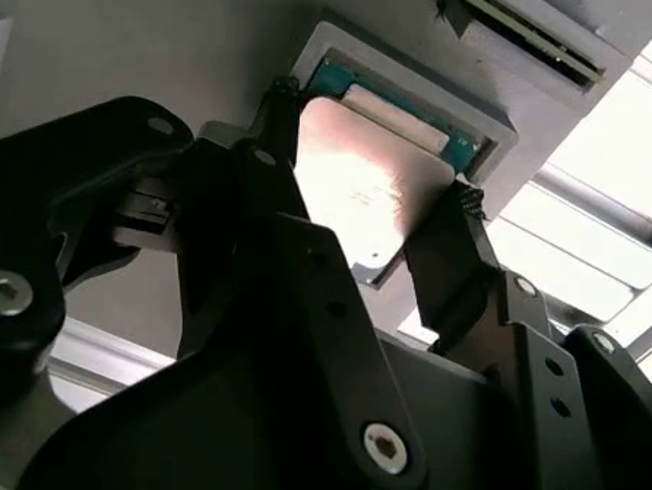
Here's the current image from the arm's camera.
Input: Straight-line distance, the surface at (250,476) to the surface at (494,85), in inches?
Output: About 4.7 inches.
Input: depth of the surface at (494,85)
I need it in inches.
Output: Somewhere near 5.8 inches.
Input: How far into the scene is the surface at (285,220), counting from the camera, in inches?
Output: 3.6 inches from the camera.
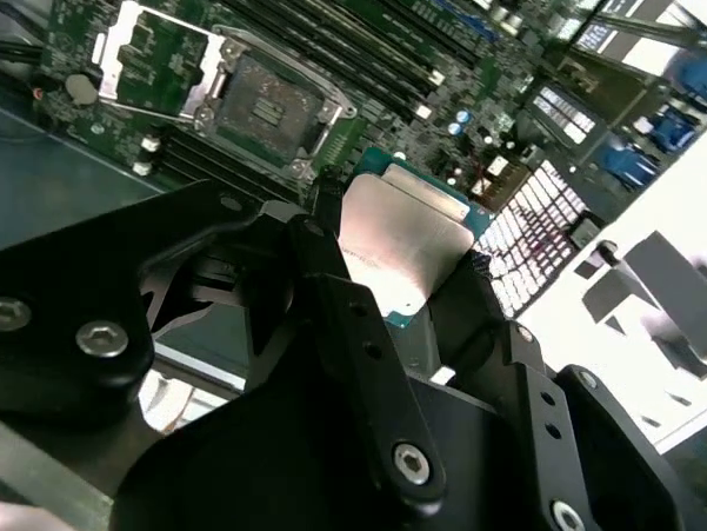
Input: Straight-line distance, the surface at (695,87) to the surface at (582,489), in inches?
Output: About 7.4 inches.
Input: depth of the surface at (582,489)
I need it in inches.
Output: Somewhere near 2.9 inches.
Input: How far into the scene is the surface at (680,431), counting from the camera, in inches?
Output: 19.6 inches from the camera.
